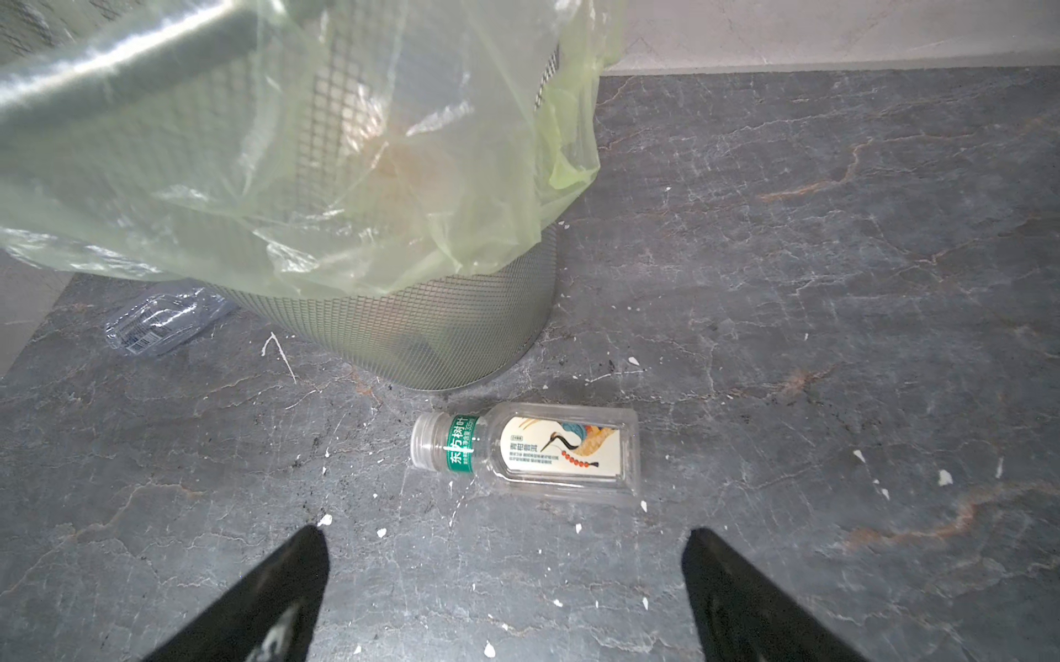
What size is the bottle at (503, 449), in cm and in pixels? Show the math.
True span ≈ 16.0 cm
Opposite edges: (410, 443), (639, 458)
Span in the image = √((639 − 410)² + (458 − 443)²) = 229 px
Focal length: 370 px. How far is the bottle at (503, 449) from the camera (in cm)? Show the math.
Depth = focal length × true span / span in the image = 370 × 16.0 / 229 = 25.9 cm
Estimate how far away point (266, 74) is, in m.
0.07
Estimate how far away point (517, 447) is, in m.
0.25
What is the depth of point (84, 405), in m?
0.41
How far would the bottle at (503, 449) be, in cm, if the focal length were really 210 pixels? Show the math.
Depth = focal length × true span / span in the image = 210 × 16.0 / 229 = 14.7 cm
